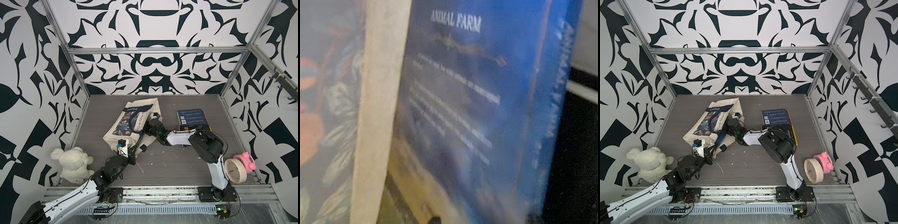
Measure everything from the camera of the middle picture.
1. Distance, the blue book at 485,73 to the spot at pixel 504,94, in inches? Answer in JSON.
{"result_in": 0.5}
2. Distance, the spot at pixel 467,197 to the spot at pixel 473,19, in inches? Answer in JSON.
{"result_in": 2.5}
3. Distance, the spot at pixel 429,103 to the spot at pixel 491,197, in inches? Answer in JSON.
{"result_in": 2.3}
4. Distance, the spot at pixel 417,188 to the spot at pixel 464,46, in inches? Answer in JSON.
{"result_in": 2.9}
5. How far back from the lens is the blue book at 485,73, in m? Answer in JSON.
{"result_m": 0.103}
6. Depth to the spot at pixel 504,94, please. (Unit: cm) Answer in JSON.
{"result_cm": 9.4}
